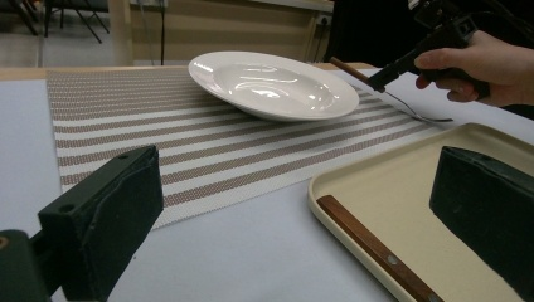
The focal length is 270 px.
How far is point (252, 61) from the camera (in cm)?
40.8
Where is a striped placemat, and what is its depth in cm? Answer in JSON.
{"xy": [189, 145], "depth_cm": 25.0}
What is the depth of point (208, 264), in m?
0.157
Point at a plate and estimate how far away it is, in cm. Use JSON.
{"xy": [273, 86], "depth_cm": 39.8}
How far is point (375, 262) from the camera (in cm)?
16.7
